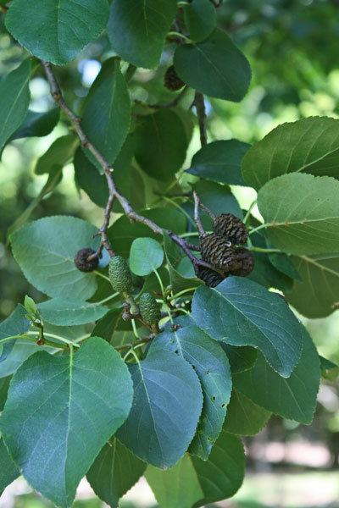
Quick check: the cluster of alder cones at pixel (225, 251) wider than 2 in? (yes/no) No
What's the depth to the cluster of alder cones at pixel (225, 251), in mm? It's 371 mm away.
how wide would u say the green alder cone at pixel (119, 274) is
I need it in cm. It measures about 1.0 cm.
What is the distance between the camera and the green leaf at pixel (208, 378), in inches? Around 13.8 in.
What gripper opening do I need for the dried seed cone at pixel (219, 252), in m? Just about 0.012 m.
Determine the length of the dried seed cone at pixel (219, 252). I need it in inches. Somewhere around 0.9 in.
